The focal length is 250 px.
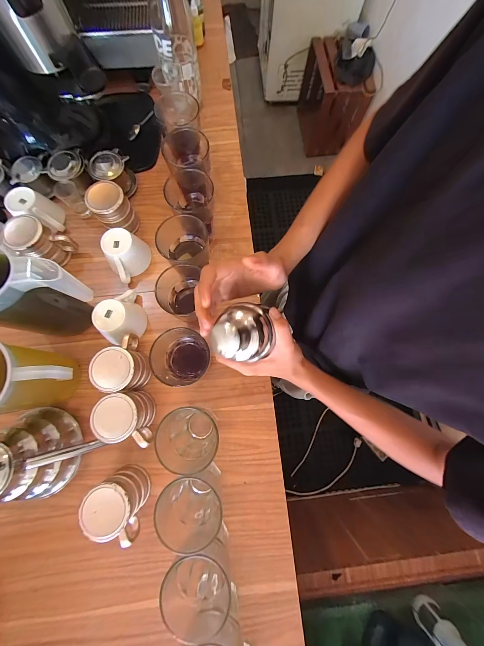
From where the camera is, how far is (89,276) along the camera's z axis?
0.532m

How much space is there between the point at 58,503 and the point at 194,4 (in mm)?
1148

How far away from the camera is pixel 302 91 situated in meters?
1.684

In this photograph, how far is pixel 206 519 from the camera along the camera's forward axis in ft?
1.260

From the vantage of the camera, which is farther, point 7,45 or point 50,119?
point 50,119

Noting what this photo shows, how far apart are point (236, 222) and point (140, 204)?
23.0 centimetres

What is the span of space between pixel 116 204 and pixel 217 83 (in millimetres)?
487

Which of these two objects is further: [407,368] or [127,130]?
[127,130]

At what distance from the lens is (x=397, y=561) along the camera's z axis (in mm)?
844

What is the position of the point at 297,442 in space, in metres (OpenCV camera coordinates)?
(0.291, 0.632, 1.314)

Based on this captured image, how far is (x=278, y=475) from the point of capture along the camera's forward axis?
45.2cm

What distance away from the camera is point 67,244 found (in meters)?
0.511

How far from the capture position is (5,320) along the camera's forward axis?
36.8 cm

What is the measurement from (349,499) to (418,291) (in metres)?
1.479

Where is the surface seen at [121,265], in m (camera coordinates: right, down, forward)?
(-0.239, -0.114, 0.491)

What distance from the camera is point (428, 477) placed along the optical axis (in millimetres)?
349

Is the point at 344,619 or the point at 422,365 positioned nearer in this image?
the point at 422,365

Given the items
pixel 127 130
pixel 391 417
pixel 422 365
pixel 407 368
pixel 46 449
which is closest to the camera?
pixel 422 365

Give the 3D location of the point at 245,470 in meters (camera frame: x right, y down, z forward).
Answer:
(0.006, 0.269, 0.455)

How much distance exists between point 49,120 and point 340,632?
5.283 ft

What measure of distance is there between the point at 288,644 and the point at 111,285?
71.0 cm

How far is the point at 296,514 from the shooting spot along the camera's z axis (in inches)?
48.13

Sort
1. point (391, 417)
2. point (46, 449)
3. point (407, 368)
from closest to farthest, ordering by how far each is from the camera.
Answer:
point (407, 368)
point (391, 417)
point (46, 449)
